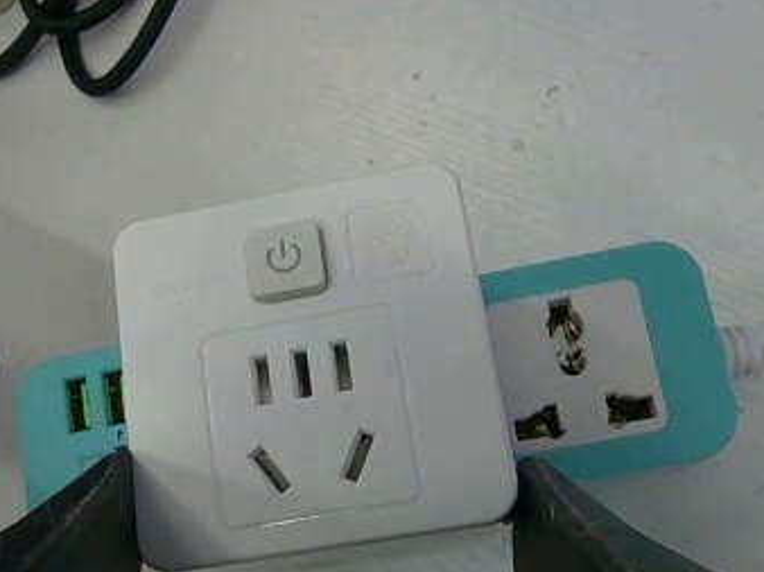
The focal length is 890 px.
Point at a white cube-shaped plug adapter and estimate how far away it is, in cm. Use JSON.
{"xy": [310, 387], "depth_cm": 13.7}
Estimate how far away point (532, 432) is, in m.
0.18
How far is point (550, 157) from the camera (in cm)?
26.4
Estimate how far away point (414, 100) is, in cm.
28.2
